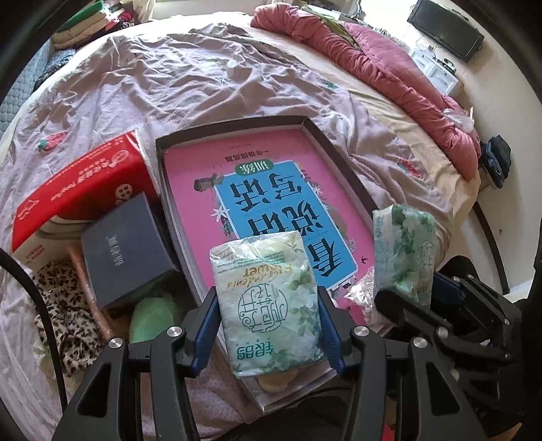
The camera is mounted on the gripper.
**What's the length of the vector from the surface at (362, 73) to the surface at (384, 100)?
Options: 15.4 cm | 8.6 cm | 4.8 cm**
15.4 cm

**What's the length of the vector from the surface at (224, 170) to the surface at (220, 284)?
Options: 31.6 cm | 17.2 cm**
17.2 cm

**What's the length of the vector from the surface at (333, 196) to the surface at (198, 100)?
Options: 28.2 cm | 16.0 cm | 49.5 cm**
28.2 cm

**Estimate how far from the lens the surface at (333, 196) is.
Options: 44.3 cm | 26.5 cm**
26.5 cm

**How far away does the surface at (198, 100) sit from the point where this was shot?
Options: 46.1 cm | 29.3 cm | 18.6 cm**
29.3 cm

